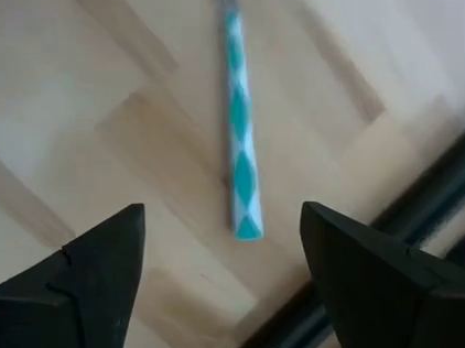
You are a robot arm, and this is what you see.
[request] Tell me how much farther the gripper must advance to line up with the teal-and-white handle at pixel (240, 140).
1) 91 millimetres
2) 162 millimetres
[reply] 1)
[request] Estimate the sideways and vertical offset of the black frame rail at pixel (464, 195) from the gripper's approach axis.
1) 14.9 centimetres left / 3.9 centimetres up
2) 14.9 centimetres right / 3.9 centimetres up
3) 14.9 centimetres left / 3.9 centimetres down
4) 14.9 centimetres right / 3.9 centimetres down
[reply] 4)
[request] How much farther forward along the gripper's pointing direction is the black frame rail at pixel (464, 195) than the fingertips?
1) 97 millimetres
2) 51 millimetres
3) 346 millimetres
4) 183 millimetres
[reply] 1)
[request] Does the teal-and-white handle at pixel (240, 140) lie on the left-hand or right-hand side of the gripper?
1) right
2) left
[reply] 1)
